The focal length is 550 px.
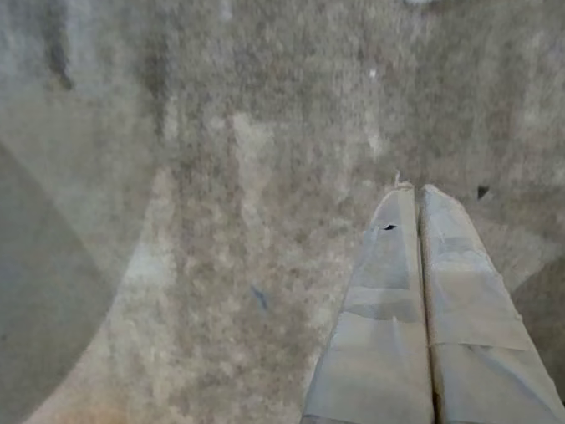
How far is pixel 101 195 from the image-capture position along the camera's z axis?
1.899ft

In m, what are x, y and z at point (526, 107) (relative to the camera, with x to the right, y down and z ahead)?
(0.232, -0.100, 0.485)

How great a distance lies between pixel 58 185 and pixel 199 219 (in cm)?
14.8

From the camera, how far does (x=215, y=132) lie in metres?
0.55

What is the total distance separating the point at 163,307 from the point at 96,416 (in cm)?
15.6

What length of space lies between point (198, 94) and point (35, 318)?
0.30 metres

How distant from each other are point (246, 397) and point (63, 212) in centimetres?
27.2

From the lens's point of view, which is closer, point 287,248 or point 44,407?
point 287,248

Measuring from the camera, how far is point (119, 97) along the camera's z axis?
556mm

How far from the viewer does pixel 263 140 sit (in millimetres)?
538

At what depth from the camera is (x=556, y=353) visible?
52.0 centimetres

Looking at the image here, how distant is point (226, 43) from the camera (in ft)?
1.73

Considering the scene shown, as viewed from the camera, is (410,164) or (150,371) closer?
(410,164)

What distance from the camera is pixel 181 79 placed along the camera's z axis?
0.54 meters

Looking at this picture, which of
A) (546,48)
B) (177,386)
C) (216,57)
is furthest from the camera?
(177,386)

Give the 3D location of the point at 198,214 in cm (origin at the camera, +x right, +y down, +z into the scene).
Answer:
(-8.2, 0.3, 56.3)

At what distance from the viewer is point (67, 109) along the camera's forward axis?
569 millimetres

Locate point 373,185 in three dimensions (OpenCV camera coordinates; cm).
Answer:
(9.1, -2.6, 52.5)

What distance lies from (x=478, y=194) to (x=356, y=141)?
0.13m

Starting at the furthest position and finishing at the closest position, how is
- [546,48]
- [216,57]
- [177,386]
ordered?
[177,386] > [216,57] > [546,48]

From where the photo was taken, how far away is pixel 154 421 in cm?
61.6

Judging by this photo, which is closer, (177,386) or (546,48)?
(546,48)

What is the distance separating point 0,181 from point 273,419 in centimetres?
37.7
